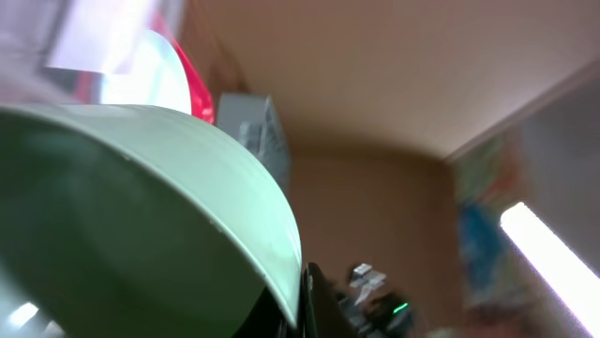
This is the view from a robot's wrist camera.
<question>What depth does the camera see pixel (x=94, y=15) at? Round it.</question>
<answer>It's 27 cm away.</answer>
<question>What depth does the camera see pixel (x=383, y=115) at? Round it.</question>
<answer>It's 85 cm away.</answer>
<question>What depth does the camera see pixel (x=393, y=64) at? Round it.</question>
<answer>It's 65 cm away.</answer>
<question>What depth does the camera see pixel (x=412, y=41) at? Round it.</question>
<answer>It's 58 cm away.</answer>
<question>What depth does the camera see pixel (x=262, y=55) at? Round it.</question>
<answer>It's 65 cm away.</answer>
<question>What depth does the camera see pixel (x=299, y=165) at? Round it.</question>
<answer>It's 114 cm away.</answer>
<question>What is the distance between the camera and pixel (x=314, y=106)? Round it.</question>
<answer>83 cm or so.</answer>
